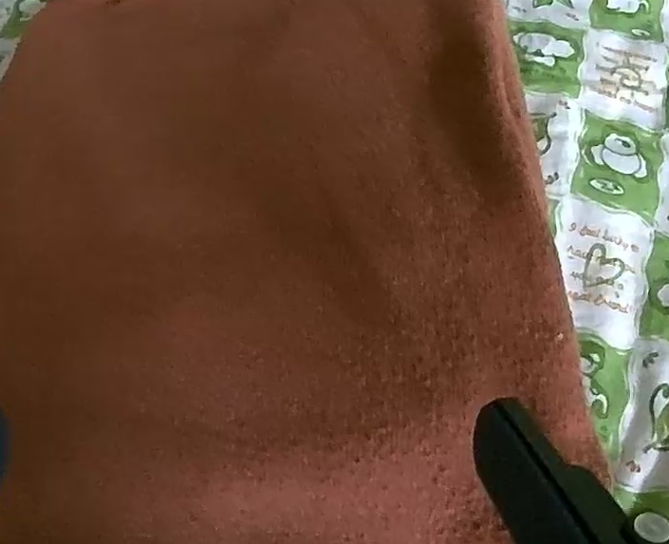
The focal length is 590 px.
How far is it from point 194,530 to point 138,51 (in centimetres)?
19.8

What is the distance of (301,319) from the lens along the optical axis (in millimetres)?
159

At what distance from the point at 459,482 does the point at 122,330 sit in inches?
4.14

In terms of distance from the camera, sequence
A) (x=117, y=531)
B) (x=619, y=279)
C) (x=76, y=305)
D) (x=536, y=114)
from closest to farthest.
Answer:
1. (x=117, y=531)
2. (x=76, y=305)
3. (x=619, y=279)
4. (x=536, y=114)

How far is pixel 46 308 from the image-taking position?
0.566ft

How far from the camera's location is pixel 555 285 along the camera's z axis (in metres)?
0.15

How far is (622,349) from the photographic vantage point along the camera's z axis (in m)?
0.19

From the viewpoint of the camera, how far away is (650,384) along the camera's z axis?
177 mm

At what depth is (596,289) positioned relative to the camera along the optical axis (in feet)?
0.64

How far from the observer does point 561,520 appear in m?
0.08

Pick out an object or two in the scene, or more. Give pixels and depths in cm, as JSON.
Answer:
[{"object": "rust-brown garment", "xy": [254, 296], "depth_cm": 16.4}]

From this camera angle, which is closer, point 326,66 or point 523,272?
point 523,272

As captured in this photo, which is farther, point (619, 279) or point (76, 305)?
point (619, 279)

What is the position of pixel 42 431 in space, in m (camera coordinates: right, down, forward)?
(-0.087, 0.050, 0.157)

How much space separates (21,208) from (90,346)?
67 millimetres

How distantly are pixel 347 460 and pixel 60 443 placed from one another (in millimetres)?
85

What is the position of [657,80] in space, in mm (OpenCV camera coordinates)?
(150, -82, 226)

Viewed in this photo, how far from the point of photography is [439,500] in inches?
5.47
